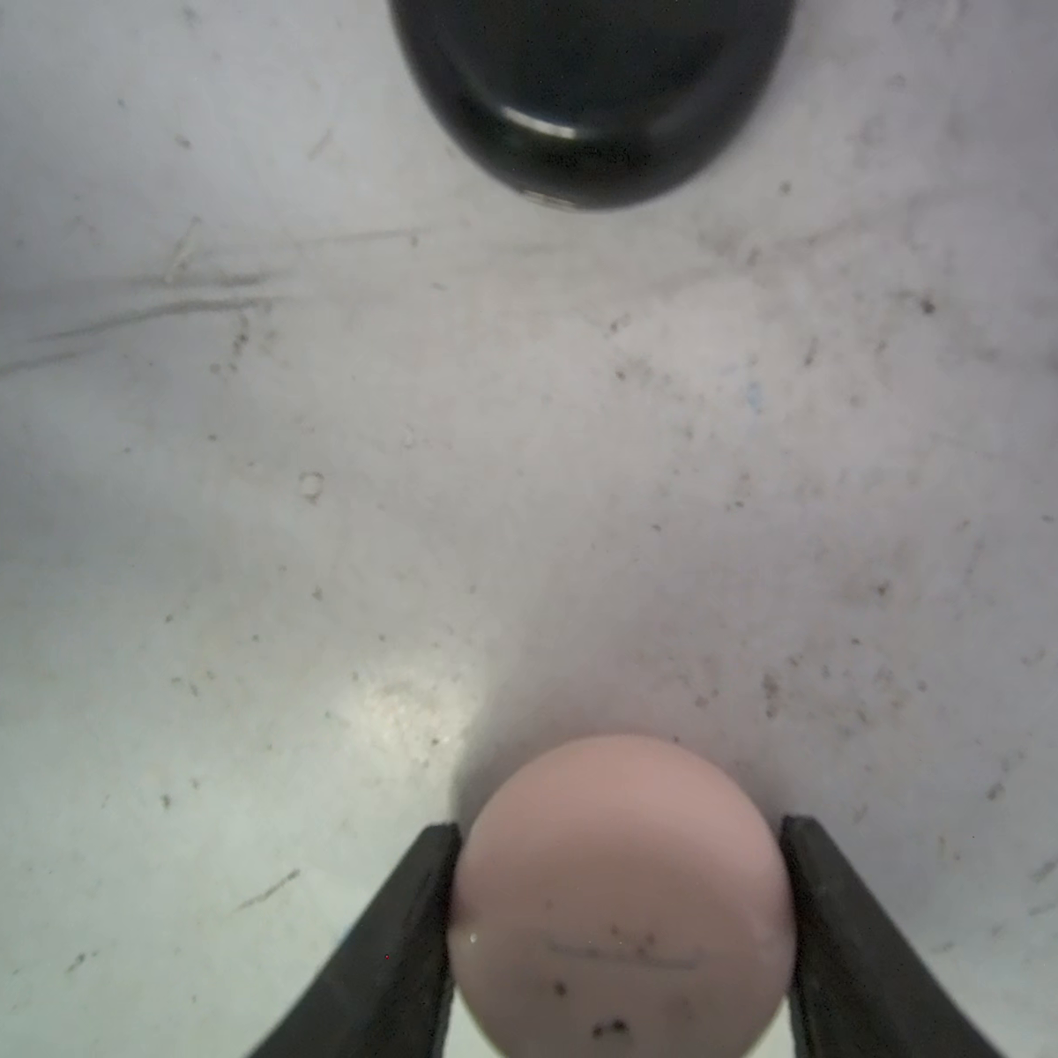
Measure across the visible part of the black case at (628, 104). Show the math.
True size ≈ 3.9 cm
Endpoints: (428, 104), (755, 104)
Size in the image = 755 - 428 = 327 px
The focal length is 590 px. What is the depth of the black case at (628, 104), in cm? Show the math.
Depth = focal length · true size / size in the image = 590 · 3.9 / 327 = 7.0 cm
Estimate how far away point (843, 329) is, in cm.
8.7
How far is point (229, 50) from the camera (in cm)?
8.6
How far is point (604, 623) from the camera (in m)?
0.095
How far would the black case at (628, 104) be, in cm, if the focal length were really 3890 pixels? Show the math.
Depth = focal length · true size / size in the image = 3890 · 3.9 / 327 = 46.4 cm
